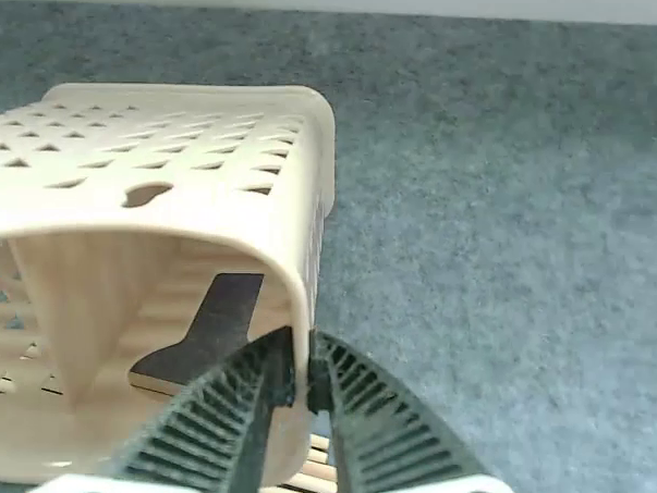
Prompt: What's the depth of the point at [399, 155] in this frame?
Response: Approximately 291 millimetres.

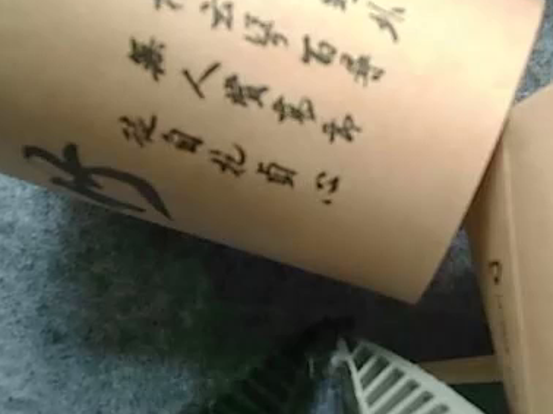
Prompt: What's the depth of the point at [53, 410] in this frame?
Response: Approximately 149 millimetres.

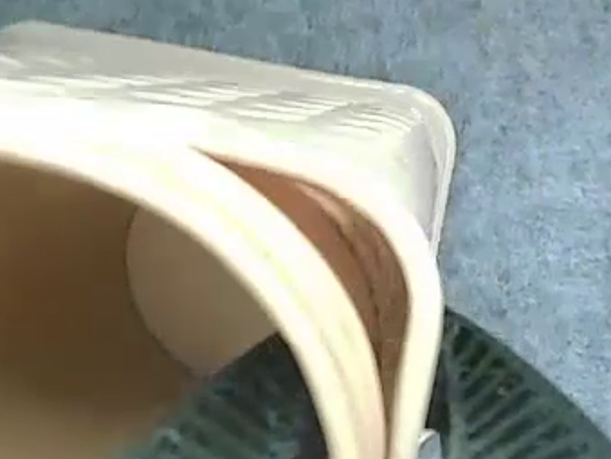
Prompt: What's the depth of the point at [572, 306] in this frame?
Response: Approximately 247 millimetres.

